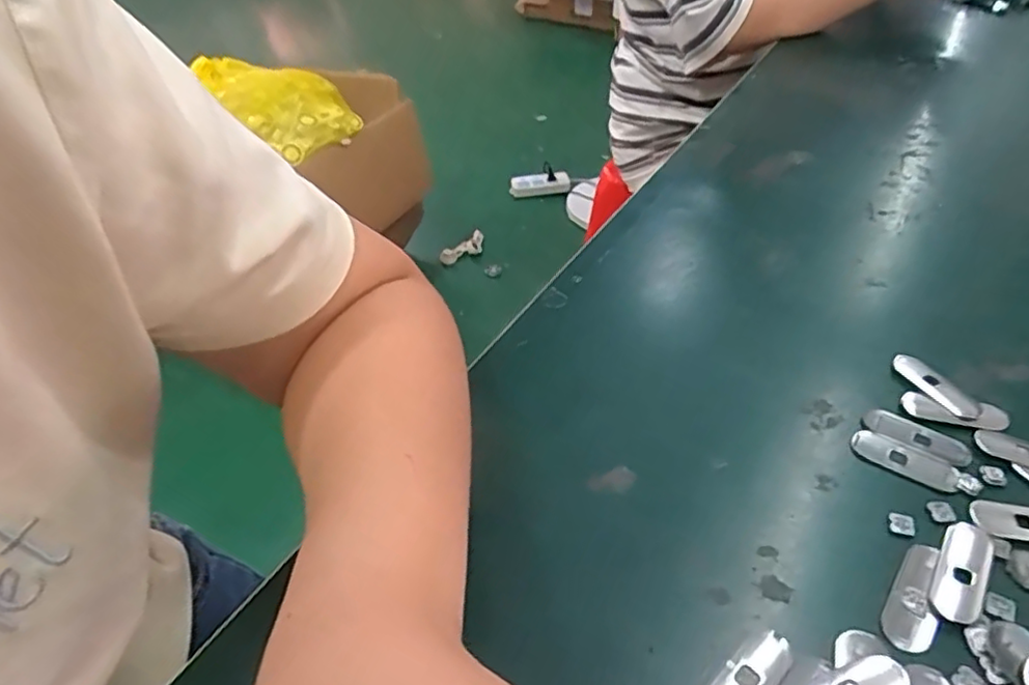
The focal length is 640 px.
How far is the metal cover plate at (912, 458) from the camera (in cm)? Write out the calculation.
Edges: (850, 438), (960, 483)
Physical size ≈ 5.7 cm
Size in the image = √((960 − 850)² + (483 − 438)²) = 119 px
Distance from the camera = focal length × physical size / size in the image = 640 × 5.7 / 119 = 30.7 cm
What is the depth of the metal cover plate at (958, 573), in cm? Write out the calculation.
Edges: (972, 524), (951, 621)
Physical size ≈ 4.1 cm
Size in the image = √((972 − 951)² + (621 − 524)²) = 99 px
Distance from the camera = focal length × physical size / size in the image = 640 × 4.1 / 99 = 26.5 cm
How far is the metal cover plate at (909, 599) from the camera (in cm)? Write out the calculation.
Edges: (933, 547), (900, 650)
Physical size ≈ 4.4 cm
Size in the image = √((933 − 900)² + (650 − 547)²) = 108 px
Distance from the camera = focal length × physical size / size in the image = 640 × 4.4 / 108 = 26.1 cm
